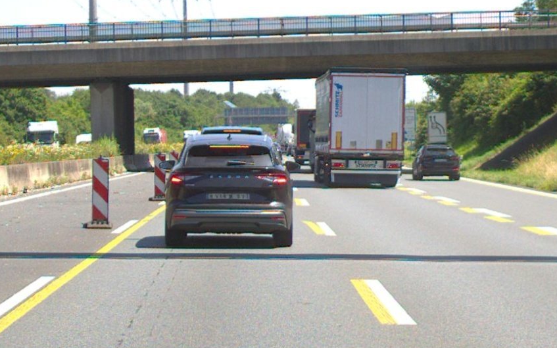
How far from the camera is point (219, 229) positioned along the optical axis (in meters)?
31.1

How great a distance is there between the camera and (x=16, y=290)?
2228cm

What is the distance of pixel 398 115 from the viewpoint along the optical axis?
2965 inches

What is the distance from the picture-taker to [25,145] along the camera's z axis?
64.4 metres

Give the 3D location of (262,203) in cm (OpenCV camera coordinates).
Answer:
(-22, 41, 3089)

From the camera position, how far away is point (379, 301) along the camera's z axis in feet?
69.3

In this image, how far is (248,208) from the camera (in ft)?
101

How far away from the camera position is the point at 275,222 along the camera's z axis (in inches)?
1221

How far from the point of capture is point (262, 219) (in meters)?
30.9

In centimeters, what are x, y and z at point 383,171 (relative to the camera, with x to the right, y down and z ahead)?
(351, -9, 7548)

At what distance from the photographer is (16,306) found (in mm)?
20386
